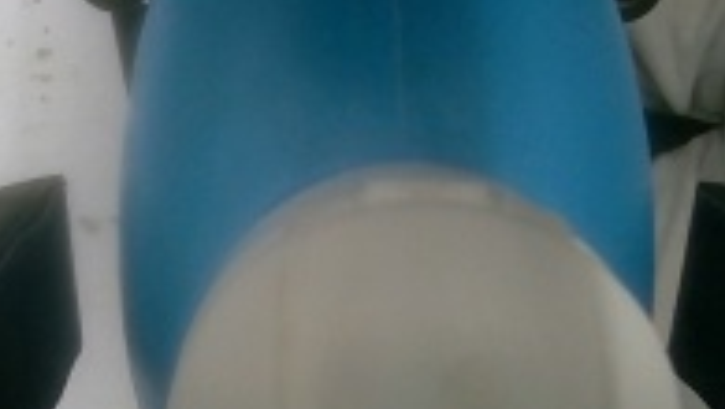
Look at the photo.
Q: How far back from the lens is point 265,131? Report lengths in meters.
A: Estimated at 0.08 m.
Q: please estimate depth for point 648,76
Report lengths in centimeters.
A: 52 cm from the camera.
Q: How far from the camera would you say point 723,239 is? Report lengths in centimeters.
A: The camera is 9 cm from point 723,239.
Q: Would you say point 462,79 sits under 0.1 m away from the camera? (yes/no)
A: yes
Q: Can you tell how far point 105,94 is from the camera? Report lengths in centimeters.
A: Somewhere near 34 cm.
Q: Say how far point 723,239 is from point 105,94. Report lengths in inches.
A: Roughly 11 in.
